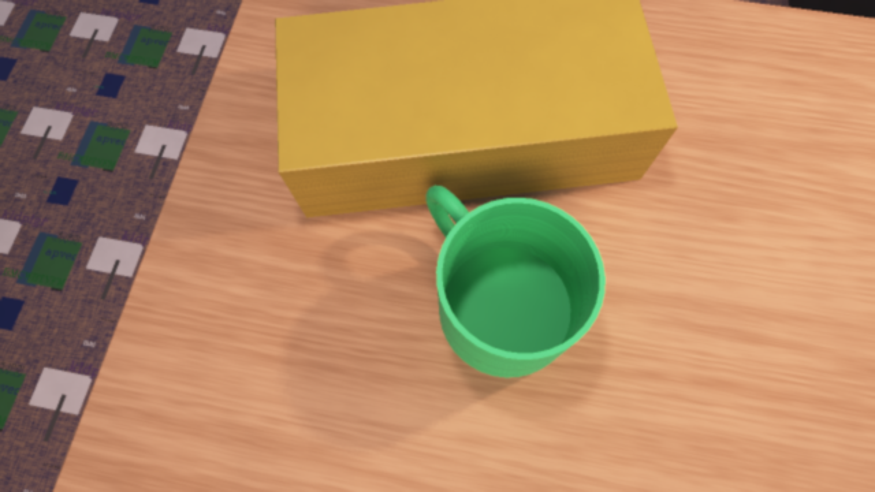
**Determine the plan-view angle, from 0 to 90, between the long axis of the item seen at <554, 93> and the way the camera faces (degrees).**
86

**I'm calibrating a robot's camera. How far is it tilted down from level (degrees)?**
70

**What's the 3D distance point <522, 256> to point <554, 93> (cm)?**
11

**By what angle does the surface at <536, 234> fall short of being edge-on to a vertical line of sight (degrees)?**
0

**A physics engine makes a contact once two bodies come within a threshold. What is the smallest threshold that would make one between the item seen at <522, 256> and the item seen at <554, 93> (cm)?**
1

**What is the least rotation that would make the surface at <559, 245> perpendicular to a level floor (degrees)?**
0

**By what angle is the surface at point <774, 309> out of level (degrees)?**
0

